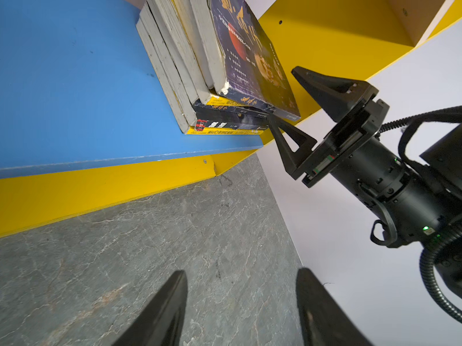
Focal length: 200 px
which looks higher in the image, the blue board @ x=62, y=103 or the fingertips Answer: The blue board @ x=62, y=103 is higher in the image.
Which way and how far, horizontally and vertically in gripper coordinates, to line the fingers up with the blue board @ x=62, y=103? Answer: Go 12.3 cm left and 6.5 cm up.
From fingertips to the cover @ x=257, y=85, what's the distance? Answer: About 19.6 cm straight-line.
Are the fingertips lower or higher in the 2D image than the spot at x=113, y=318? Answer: In the 2D image, the fingertips appear higher than the spot at x=113, y=318.
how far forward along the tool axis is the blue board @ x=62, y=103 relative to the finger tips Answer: About 8.3 cm along the axis.
